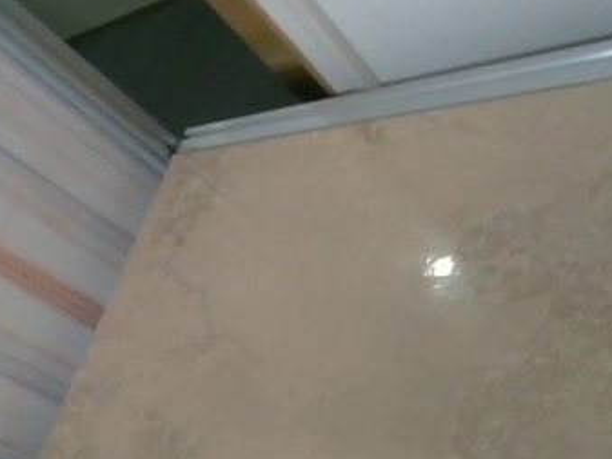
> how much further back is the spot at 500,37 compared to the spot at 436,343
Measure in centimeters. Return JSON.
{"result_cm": 18.8}
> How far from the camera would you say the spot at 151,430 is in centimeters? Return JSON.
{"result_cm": 68.8}
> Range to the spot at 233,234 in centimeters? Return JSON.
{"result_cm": 77.7}
